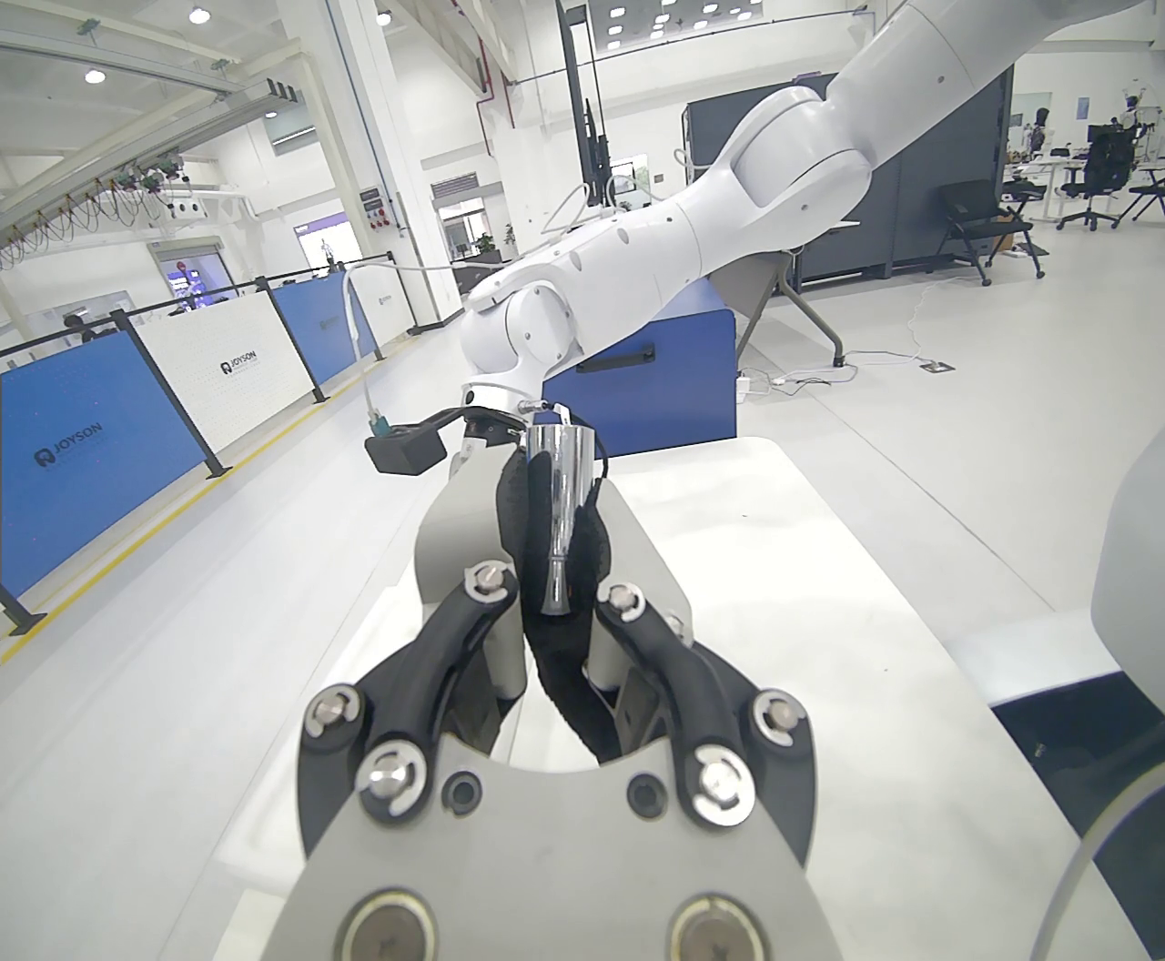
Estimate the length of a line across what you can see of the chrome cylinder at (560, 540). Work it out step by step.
Actual size ≈ 5.2 cm
Edge pixels: (560, 424), (560, 614)
Size in the image = 614 - 424 = 190 px
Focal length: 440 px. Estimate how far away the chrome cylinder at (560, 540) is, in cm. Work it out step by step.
Depth = focal length · actual size / size in the image = 440 · 5.2 / 190 = 12.0 cm
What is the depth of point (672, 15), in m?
4.789
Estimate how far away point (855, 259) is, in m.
3.734
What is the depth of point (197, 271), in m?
5.037
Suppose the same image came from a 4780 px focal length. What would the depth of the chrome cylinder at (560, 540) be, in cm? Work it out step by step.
Depth = focal length · actual size / size in the image = 4780 · 5.2 / 190 = 130.8 cm
